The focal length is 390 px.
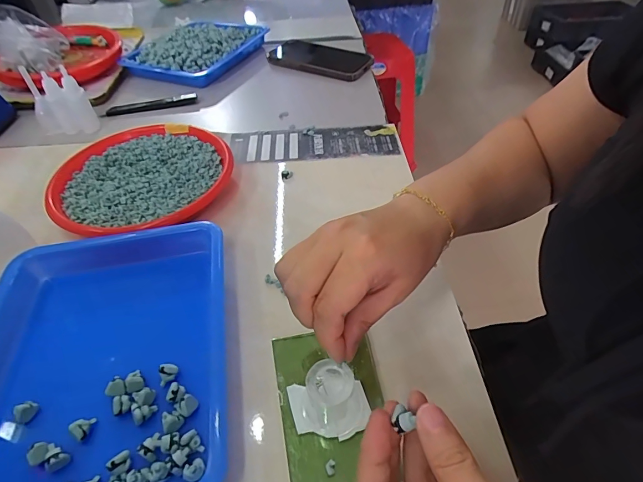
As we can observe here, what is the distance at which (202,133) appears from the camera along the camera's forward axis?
44.5cm

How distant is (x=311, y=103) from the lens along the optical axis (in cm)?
59.1

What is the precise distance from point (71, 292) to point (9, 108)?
0.365 metres

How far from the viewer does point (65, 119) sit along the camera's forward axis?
480 mm

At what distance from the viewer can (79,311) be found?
318 mm

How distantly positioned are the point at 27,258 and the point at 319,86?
44.0cm

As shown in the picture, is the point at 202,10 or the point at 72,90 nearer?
the point at 72,90

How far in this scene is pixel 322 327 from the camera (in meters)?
0.207

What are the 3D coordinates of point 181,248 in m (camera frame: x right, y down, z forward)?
(-0.123, 0.007, 0.339)

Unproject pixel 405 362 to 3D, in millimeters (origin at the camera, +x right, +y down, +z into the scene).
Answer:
(59, 84, 270)

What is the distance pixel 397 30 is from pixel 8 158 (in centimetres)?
207.6

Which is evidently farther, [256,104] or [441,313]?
[256,104]

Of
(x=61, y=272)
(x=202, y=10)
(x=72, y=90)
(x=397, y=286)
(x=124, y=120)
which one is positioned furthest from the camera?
(x=202, y=10)

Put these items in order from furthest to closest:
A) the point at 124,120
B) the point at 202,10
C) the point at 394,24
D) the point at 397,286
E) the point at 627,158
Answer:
1. the point at 394,24
2. the point at 202,10
3. the point at 124,120
4. the point at 397,286
5. the point at 627,158

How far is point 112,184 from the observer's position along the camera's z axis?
392 mm

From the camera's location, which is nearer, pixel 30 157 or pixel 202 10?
pixel 30 157

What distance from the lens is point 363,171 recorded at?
426 mm

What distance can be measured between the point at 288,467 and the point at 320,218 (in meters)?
0.222

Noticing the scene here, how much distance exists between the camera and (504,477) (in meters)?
0.222

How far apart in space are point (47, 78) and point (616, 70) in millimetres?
549

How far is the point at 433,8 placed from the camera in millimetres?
2108

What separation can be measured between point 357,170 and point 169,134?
223 millimetres

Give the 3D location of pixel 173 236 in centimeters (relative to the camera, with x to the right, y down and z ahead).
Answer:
(-12.9, -0.4, 33.5)
